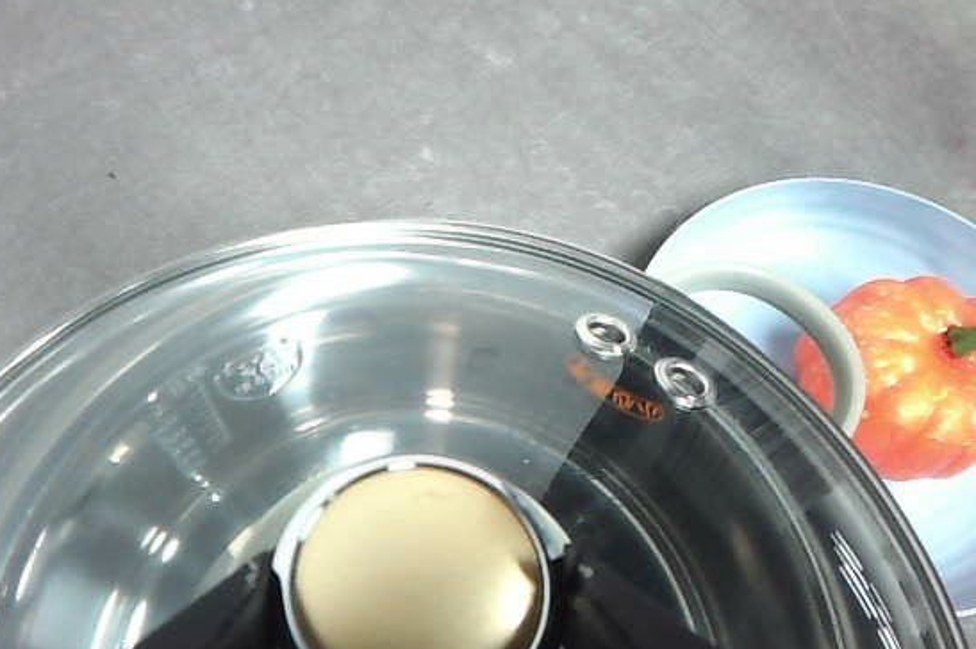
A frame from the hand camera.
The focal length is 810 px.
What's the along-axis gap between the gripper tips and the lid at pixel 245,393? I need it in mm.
84 millimeters
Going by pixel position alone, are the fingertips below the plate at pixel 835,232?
yes
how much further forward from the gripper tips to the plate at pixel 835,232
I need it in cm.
28.0 centimeters
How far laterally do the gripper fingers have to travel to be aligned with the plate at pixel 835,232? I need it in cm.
20.0 centimeters right
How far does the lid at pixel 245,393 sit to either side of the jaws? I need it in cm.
4.5 centimeters left
